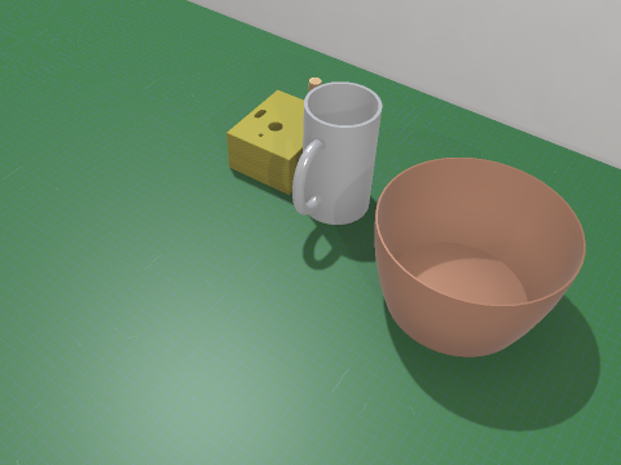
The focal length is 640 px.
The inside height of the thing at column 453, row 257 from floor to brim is 0.09 metres.
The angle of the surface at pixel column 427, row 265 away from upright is 90°.
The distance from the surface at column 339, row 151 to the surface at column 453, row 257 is 0.14 metres.
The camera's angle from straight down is 43°.
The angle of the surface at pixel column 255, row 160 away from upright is 0°.
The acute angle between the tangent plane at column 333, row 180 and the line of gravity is 0°.
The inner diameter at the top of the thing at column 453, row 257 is 0.15 metres.
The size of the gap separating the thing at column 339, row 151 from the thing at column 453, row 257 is 0.04 metres.
